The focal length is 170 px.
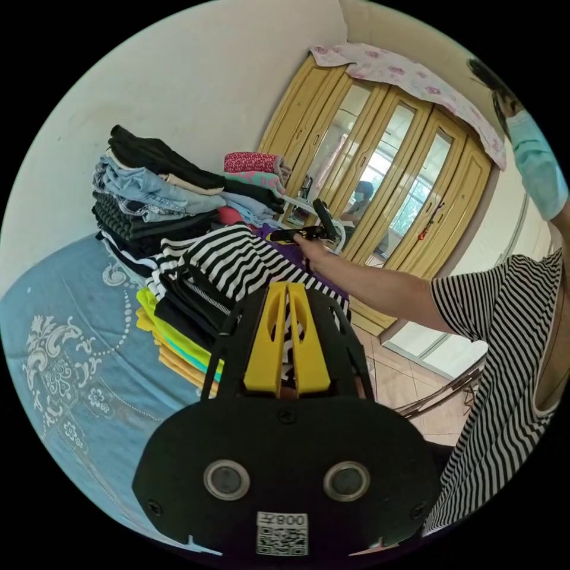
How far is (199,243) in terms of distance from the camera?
0.367m

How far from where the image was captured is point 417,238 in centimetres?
149.0

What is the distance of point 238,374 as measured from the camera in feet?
0.210

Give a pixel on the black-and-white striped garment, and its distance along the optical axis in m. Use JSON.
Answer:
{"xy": [237, 260], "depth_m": 0.432}

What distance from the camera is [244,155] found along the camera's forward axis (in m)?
1.086

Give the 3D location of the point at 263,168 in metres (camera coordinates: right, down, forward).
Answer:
(-0.191, -0.957, 1.092)

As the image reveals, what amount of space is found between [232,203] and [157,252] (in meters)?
0.794

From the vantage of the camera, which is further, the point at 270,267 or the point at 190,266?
the point at 270,267

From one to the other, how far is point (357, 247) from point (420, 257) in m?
0.786

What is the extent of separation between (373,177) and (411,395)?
279.4 cm

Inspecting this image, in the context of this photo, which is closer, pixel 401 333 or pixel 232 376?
pixel 232 376

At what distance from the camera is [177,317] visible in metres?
0.282

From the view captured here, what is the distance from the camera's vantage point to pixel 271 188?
111.3 cm

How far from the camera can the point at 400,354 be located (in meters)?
2.172

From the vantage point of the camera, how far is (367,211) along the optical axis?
1.612 metres

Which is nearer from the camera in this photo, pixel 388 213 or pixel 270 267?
pixel 270 267

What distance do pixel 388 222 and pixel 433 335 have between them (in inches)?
69.08

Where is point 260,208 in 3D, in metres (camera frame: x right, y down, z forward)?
(-0.199, -0.614, 1.143)
